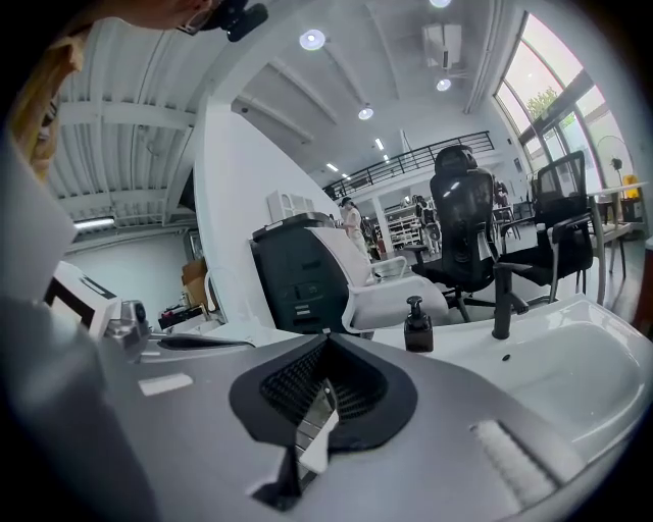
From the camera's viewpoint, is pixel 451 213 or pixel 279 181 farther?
pixel 279 181

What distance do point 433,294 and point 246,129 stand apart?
3457 mm

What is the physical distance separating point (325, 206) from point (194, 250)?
3082 millimetres

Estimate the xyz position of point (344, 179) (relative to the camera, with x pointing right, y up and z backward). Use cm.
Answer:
(65.0, 323.9, -587.3)

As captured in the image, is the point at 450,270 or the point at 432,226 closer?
the point at 450,270

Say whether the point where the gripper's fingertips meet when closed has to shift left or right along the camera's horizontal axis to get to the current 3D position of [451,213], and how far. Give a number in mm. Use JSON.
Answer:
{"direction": "right", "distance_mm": 664}

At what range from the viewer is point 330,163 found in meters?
5.773

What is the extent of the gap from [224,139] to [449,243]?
170.1cm

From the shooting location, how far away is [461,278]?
28.01 inches

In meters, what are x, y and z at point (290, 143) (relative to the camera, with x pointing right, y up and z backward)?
(-1.425, 4.326, -4.862)

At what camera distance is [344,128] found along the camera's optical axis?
4.456 m

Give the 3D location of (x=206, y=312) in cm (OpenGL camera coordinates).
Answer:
(-100.7, -44.4, -103.9)

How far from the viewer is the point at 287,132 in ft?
14.278

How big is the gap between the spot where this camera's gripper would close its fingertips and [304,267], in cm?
84.7

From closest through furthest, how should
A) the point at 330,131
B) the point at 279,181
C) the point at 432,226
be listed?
the point at 279,181 < the point at 432,226 < the point at 330,131

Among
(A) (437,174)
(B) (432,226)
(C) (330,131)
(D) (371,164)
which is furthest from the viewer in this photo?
(D) (371,164)

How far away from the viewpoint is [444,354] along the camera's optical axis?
264 millimetres

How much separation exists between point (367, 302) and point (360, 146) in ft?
20.391

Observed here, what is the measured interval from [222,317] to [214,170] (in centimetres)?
104.3

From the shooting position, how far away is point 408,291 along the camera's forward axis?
1.846ft

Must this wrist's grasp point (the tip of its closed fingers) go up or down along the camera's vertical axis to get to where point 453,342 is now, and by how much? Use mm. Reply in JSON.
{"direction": "down", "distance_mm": 149}

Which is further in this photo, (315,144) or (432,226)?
(315,144)

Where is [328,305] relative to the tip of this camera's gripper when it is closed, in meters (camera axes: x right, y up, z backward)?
(0.004, -0.238, -0.830)

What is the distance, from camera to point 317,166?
19.588 feet

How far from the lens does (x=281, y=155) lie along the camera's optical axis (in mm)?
2816

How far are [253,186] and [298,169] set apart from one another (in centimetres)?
165.0

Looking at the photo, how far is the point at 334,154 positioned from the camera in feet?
17.588
